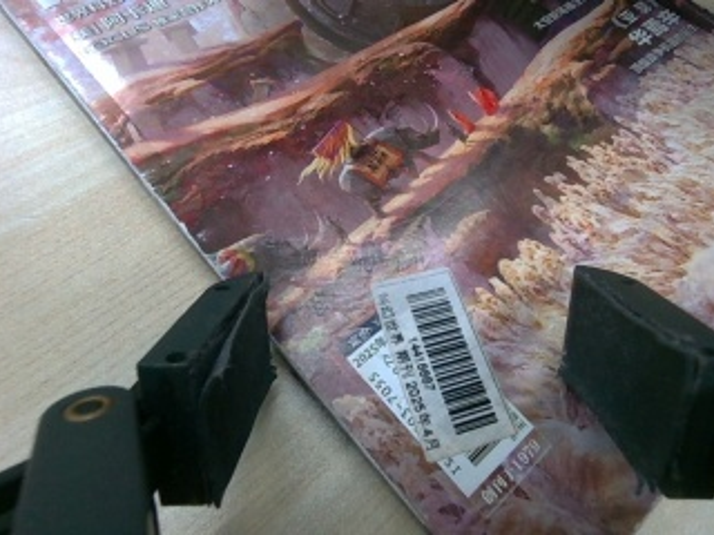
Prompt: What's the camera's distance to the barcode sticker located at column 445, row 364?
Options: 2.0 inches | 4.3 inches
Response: 4.3 inches

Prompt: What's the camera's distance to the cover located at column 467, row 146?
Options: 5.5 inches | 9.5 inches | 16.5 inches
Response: 5.5 inches

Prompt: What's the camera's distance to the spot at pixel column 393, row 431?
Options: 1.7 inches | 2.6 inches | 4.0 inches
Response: 4.0 inches

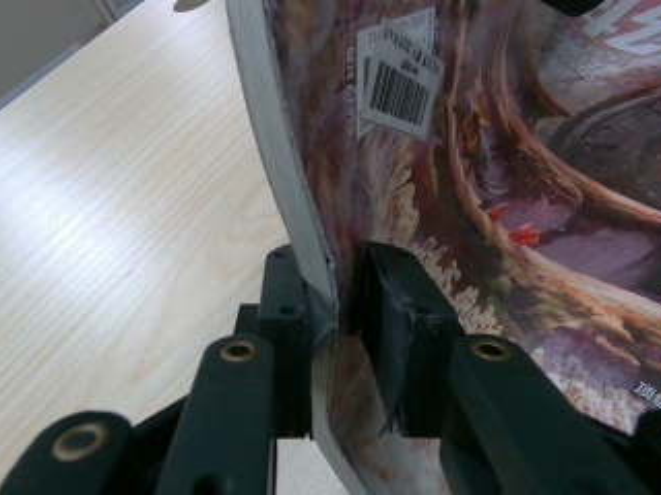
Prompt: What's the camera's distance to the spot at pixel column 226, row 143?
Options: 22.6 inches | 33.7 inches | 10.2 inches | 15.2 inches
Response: 10.2 inches

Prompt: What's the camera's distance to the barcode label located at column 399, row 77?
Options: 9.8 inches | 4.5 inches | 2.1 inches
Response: 4.5 inches

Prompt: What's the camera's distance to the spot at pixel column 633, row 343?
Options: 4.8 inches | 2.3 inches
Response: 4.8 inches

